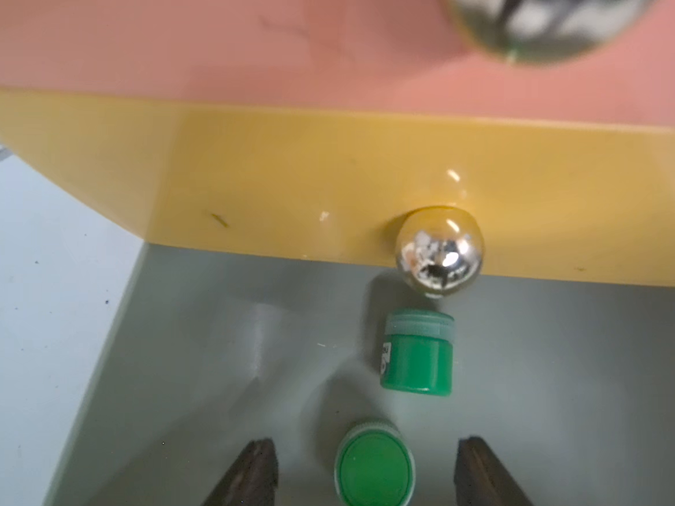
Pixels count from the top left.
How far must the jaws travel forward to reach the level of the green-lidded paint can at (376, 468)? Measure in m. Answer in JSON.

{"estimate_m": 0.044}

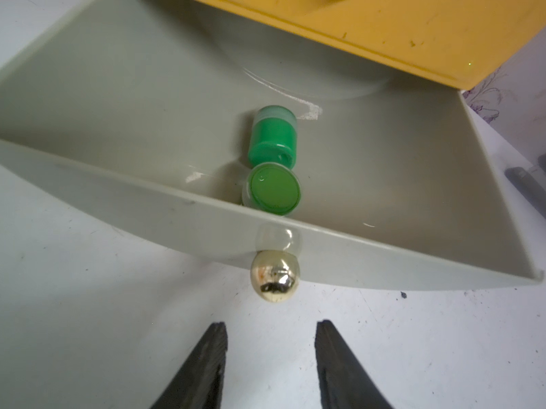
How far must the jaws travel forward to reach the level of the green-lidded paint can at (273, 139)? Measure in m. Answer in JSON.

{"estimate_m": 0.088}

